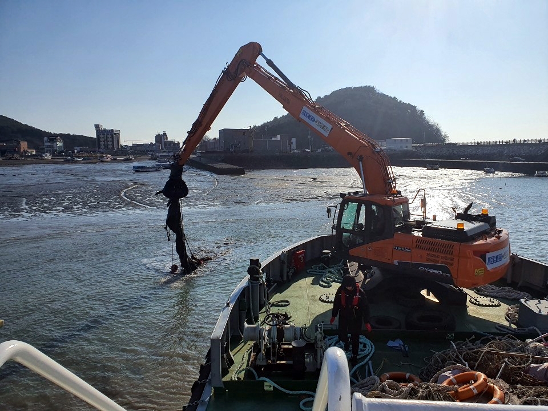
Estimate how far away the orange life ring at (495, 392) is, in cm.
382.8
